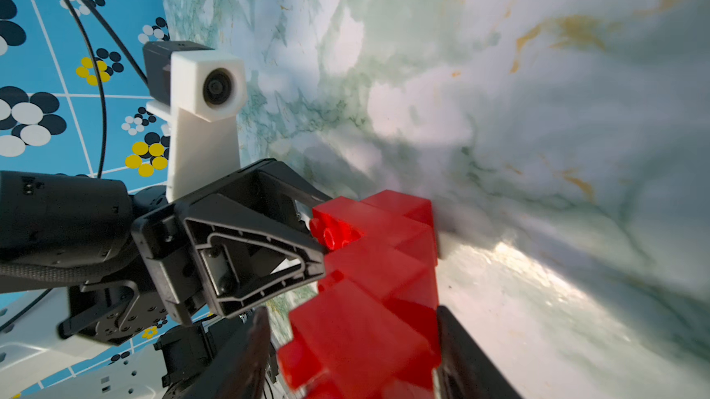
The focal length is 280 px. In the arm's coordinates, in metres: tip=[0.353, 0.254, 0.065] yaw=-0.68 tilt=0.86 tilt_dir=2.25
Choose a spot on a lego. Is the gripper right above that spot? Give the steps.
Lego: pixel (365, 333)
Going straight down, the gripper lands at: (435, 255)
Error right in the image ≈ 0.018 m (measured parallel to the ground, though from here the point appears left of the landing spot)
Error up in the image ≈ 0.016 m (measured parallel to the ground, though from here the point appears below the landing spot)
Image right, in the arm's axes = (cos(yaw), sin(yaw)) = (cos(-0.68), sin(-0.68)) = (0.778, -0.629)
Image up, in the arm's axes = (-sin(yaw), cos(yaw)) = (0.629, 0.778)
Move = error right × image right + error up × image up = 0.018 × (0.778, -0.629) + 0.016 × (0.629, 0.778) = (0.024, 0.001) m
New position = tip + move = (0.353, 0.254) + (0.024, 0.001) = (0.377, 0.255) m
Length of the move = √(0.024² + 0.001²) = 0.024 m
Lined up (within 0.02 m)? 0.024 ≥ 0.02, so no
